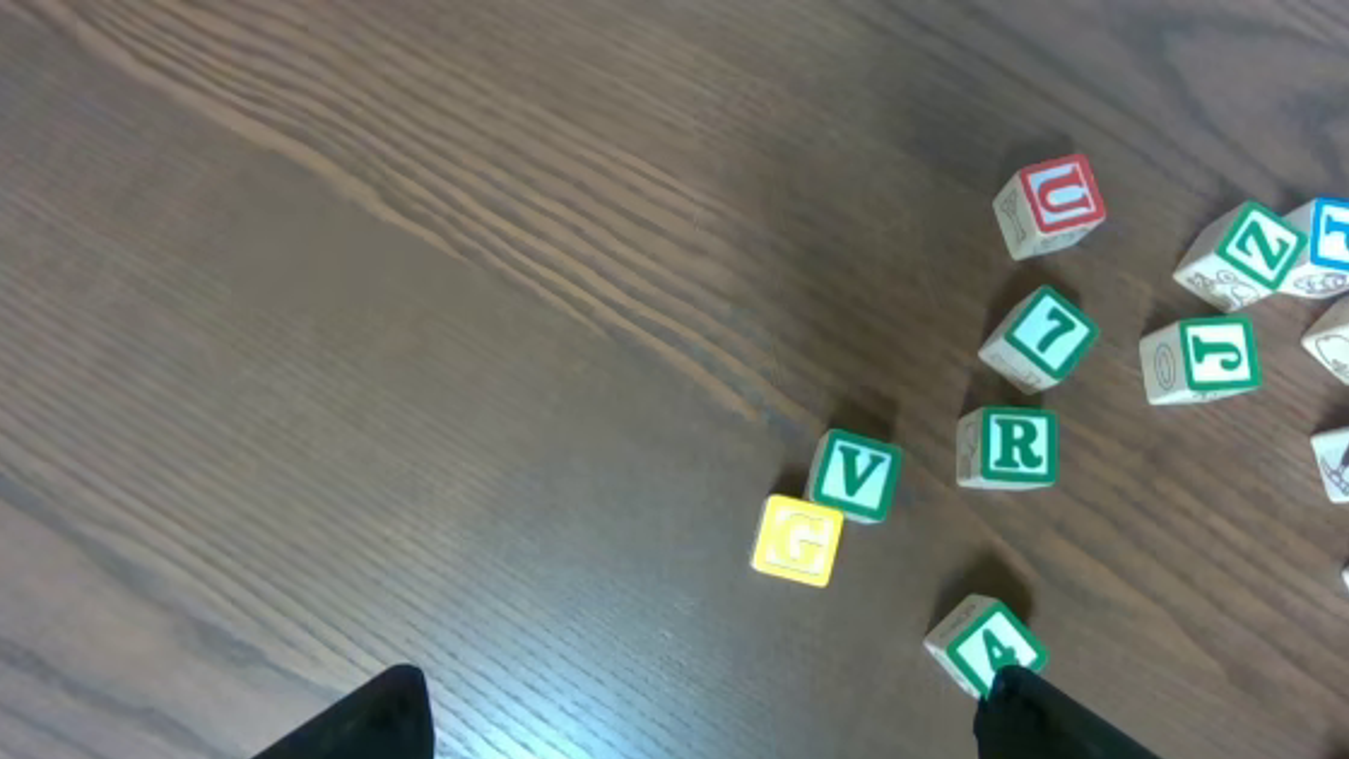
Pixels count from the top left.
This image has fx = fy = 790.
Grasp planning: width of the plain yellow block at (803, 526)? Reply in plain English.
Approximately 3.0cm.

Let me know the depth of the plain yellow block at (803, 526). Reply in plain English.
I'd estimate 30.4cm.

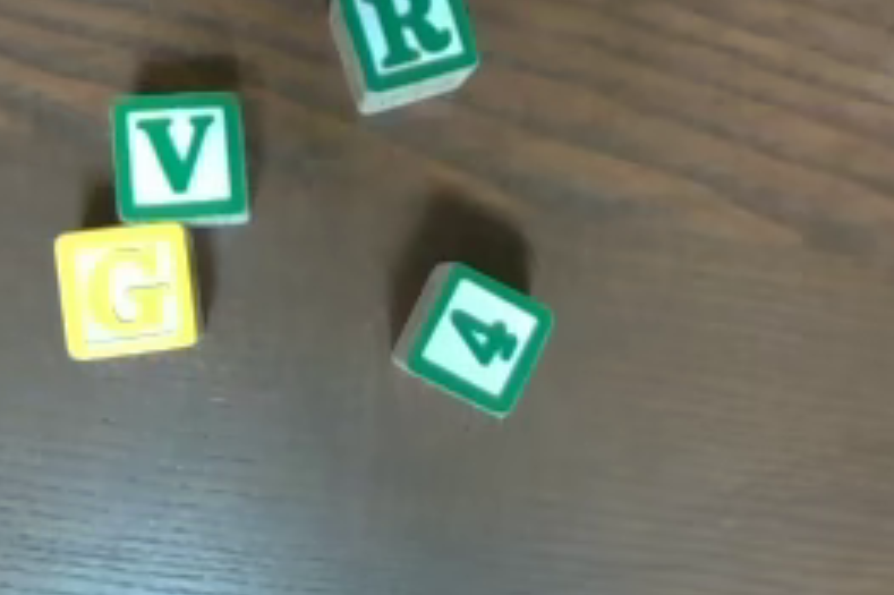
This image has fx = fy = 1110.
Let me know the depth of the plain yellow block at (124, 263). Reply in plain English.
I'd estimate 26.3cm.

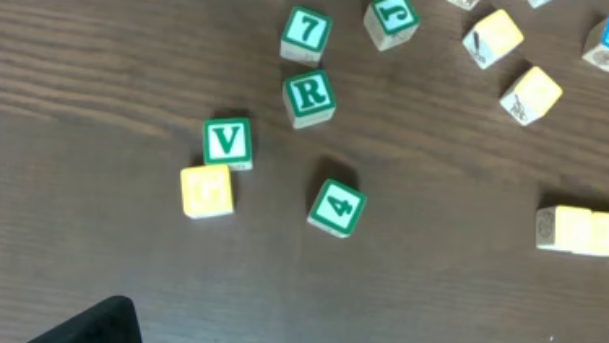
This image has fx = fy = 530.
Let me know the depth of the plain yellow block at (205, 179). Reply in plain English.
I'd estimate 34.3cm.

